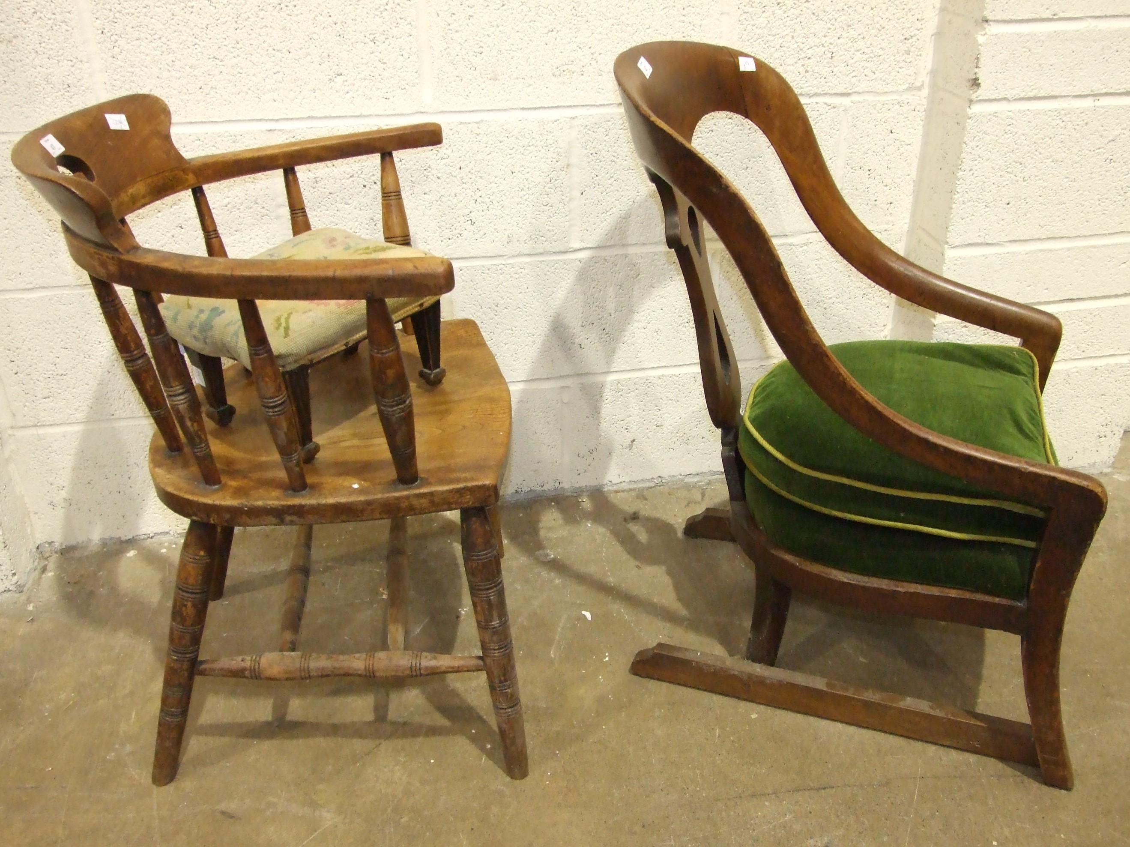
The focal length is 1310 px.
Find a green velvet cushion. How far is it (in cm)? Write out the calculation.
Pixel: (892, 487)
Edges: (742, 458), (1054, 460)
Apparent size = √((1054 − 742)² + (460 − 458)²) = 312 px
True size ≈ 42.9 cm
Distance from the camera = focal length × true size / apparent size = 1310 × 42.9 / 312 = 180.1 cm
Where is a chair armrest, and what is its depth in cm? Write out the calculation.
Pixel: (263, 273)
Edges: (73, 259), (453, 283)
Apparent size = √((453 − 73)² + (283 − 259)²) = 381 px
True size ≈ 45.0 cm
Distance from the camera = focal length × true size / apparent size = 1310 × 45.0 / 381 = 154.7 cm
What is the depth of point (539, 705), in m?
2.023
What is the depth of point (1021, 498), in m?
1.677
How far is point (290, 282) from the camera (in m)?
1.550
